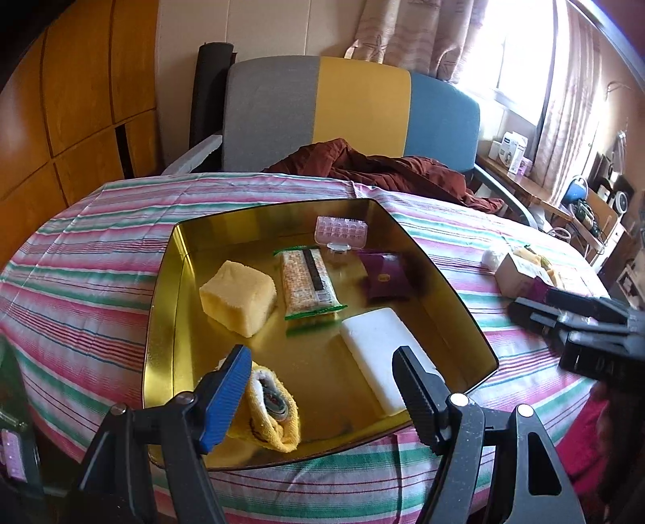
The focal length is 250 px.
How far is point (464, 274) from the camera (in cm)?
32.7
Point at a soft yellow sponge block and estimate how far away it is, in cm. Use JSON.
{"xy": [240, 295], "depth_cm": 21.6}
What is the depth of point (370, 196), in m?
0.47
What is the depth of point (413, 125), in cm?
81.5
